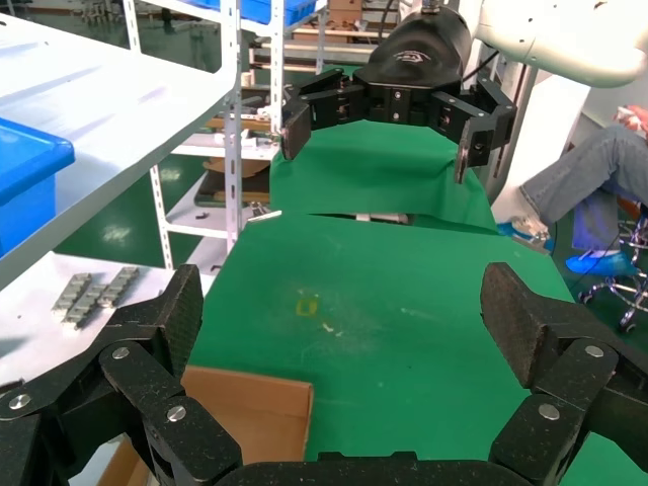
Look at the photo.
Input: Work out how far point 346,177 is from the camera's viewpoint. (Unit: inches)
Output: 54.1 in.
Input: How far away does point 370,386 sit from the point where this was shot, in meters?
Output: 0.570 m.
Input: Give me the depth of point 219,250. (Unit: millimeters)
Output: 1832 mm.
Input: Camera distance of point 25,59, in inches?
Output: 25.4 in.
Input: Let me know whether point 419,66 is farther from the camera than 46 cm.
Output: No.
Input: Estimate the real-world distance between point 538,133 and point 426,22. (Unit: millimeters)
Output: 1543 mm.
